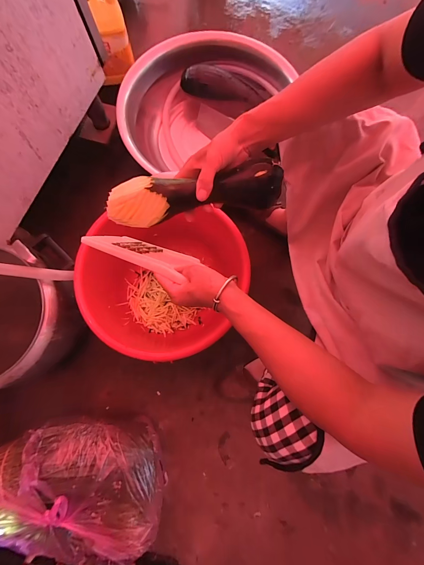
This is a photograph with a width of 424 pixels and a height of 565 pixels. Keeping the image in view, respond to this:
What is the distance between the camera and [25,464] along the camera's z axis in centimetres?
54.4

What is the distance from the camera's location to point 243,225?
836 millimetres

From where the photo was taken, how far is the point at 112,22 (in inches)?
32.74

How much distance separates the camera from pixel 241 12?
1.106 m

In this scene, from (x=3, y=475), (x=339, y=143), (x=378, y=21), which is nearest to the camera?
(x=339, y=143)

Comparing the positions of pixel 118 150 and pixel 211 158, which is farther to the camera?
pixel 118 150

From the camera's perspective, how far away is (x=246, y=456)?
0.764 metres

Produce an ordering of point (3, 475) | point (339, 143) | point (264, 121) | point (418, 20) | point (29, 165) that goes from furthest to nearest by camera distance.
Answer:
1. point (29, 165)
2. point (3, 475)
3. point (339, 143)
4. point (264, 121)
5. point (418, 20)

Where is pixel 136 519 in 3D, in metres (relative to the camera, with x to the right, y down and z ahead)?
(-0.161, 0.509, 0.578)

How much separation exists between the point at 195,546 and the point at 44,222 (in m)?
1.116

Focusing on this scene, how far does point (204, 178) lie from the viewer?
0.395m

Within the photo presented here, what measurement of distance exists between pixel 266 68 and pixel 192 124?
0.297 metres

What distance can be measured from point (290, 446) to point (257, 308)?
177 millimetres

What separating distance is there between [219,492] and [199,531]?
110 millimetres

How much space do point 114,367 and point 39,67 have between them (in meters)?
0.803

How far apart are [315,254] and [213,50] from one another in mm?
816

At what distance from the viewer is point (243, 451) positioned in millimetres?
767

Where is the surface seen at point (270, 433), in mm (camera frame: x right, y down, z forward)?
(75, 196, 349)

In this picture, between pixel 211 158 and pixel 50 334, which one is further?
pixel 50 334

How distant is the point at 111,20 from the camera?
826mm

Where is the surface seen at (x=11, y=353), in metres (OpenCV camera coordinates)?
(-0.529, 0.187, 0.709)

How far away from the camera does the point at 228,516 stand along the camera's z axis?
0.735 meters
